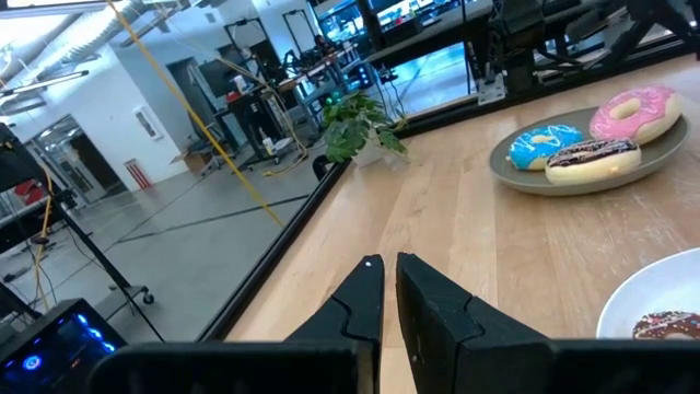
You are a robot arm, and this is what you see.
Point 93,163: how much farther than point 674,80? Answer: 4.46 m.
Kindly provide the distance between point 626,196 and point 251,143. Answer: 4.65 m.
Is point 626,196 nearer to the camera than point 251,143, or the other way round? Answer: Point 626,196.
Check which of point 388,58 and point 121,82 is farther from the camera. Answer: Point 121,82.
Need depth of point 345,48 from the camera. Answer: 4.06 m.
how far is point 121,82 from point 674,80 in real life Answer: 5.90 m.
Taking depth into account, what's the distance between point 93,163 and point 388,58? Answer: 5.31 m.
